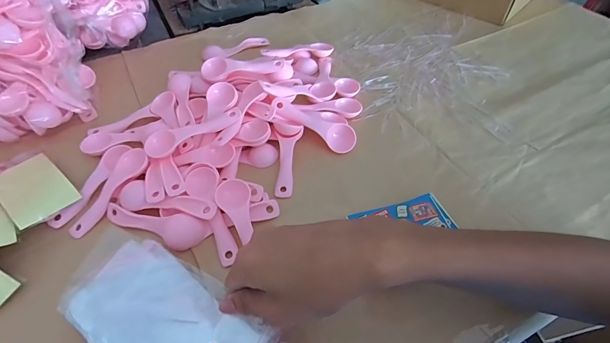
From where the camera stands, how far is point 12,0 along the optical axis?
38.5cm

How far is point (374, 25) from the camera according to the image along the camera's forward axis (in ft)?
1.928

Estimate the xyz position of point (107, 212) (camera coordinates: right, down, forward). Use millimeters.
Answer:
(-215, 45, 366)

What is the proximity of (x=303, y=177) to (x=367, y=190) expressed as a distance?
7.6 centimetres

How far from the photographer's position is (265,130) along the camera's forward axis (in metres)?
0.401

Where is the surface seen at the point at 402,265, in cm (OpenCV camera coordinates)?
(5.9, 5.7, 20.3)

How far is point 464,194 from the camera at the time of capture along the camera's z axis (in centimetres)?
37.2

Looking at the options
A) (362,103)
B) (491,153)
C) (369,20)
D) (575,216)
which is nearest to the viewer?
(575,216)

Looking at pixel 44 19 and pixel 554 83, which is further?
pixel 554 83

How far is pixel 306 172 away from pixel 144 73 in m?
0.310

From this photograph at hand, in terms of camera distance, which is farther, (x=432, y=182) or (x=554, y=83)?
(x=554, y=83)

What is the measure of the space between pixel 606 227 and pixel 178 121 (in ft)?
1.578

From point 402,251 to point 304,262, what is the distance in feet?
0.203

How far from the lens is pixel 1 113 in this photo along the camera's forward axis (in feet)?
1.246

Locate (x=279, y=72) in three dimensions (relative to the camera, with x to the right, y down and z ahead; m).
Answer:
(-0.035, -0.135, 0.459)

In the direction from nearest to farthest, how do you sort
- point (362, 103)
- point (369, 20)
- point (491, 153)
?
point (491, 153) < point (362, 103) < point (369, 20)

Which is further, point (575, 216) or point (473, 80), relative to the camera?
point (473, 80)

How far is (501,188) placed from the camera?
373 millimetres

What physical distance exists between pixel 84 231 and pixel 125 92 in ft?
0.710

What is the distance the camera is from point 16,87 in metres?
0.392

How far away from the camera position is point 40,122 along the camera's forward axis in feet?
1.314

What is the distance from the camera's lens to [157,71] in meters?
0.509

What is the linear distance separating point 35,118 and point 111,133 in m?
0.082
